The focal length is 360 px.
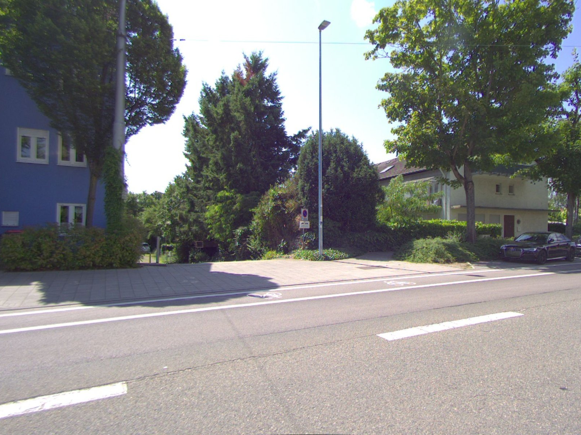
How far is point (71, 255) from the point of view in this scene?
1149 cm

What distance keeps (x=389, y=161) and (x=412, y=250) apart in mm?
29731

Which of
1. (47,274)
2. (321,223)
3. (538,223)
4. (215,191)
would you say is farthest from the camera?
(538,223)

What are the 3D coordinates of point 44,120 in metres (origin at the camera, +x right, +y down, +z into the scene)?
(-9.48, -3.63, 14.56)

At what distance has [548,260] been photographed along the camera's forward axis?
15874 millimetres

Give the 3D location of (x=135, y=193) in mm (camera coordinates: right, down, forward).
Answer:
(-26491, -3923, 63538)

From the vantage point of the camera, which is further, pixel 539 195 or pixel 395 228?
pixel 539 195

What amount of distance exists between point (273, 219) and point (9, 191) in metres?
12.5

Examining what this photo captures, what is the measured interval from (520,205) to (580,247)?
45.5ft

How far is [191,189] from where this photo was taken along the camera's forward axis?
35.0 metres

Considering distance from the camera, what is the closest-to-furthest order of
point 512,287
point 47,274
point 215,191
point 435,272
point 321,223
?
point 512,287 → point 47,274 → point 435,272 → point 321,223 → point 215,191

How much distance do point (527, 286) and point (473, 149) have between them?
11931 mm

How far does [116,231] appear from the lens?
1214 cm

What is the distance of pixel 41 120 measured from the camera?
47.7 ft

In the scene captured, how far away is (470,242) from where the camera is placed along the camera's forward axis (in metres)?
18.3

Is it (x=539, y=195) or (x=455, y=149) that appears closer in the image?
(x=455, y=149)

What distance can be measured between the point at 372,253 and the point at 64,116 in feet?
47.1

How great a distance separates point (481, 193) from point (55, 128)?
30607 millimetres

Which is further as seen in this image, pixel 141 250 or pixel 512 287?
pixel 141 250

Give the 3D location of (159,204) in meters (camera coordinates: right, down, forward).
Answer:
(-18.57, -1.76, 52.35)

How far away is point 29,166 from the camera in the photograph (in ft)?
47.1

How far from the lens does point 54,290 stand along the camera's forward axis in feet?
28.8

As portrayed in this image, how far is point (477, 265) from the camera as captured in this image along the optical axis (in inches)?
550
